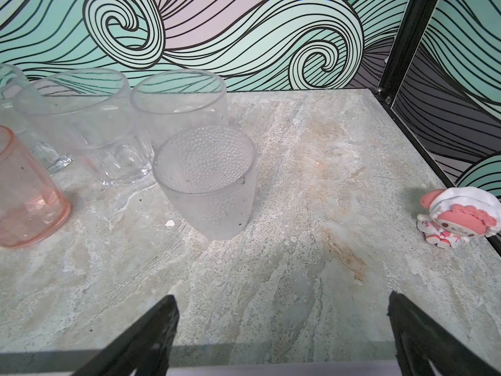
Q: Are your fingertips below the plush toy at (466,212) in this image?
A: Yes.
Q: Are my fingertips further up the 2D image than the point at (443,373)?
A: Yes.
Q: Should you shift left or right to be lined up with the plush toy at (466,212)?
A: Right!
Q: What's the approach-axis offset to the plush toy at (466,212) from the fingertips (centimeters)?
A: The plush toy at (466,212): 7.7 centimeters.
